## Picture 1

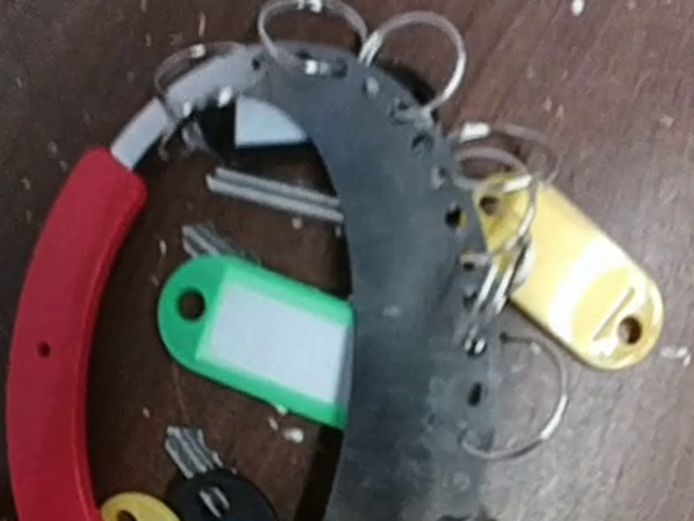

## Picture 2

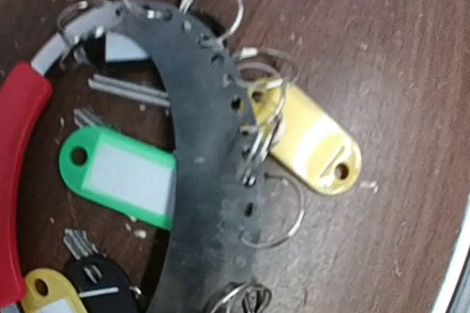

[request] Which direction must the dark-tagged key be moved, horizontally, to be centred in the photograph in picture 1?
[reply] right
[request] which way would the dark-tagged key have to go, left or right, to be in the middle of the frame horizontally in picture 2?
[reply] right
